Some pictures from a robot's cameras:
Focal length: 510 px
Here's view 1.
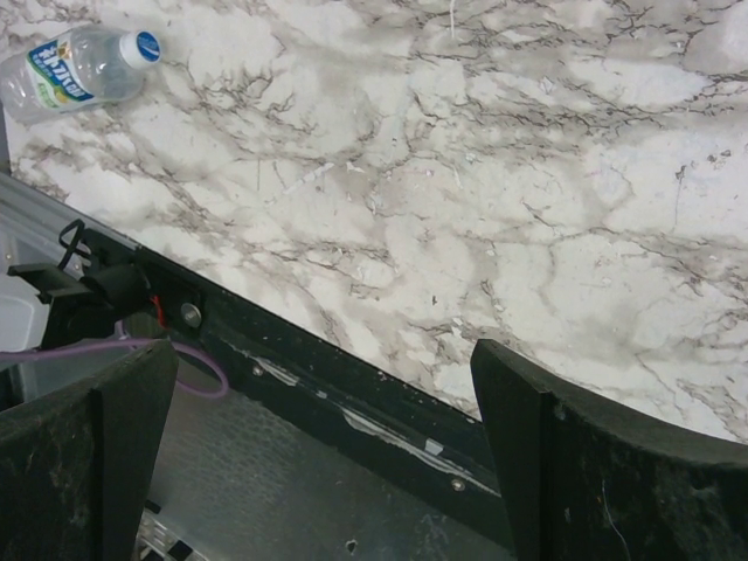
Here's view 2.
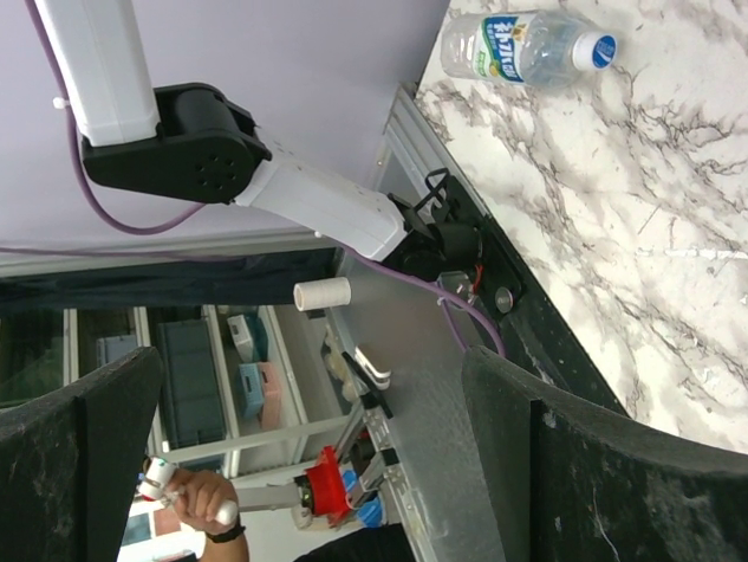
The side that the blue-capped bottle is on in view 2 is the right.
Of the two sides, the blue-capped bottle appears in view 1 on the left.
